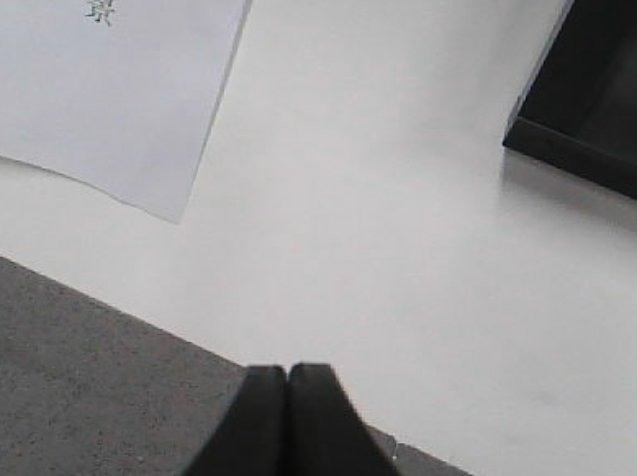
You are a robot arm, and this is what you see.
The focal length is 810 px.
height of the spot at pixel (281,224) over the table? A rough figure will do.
15 cm
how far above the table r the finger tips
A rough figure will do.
39 cm
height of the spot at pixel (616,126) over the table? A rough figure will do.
33 cm
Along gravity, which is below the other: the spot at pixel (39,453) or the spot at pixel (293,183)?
The spot at pixel (39,453)
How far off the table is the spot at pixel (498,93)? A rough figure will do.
31 cm
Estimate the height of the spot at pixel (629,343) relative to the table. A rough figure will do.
17 cm
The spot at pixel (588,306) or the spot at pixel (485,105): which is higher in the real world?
The spot at pixel (485,105)
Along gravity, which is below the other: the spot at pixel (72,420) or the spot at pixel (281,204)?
The spot at pixel (72,420)
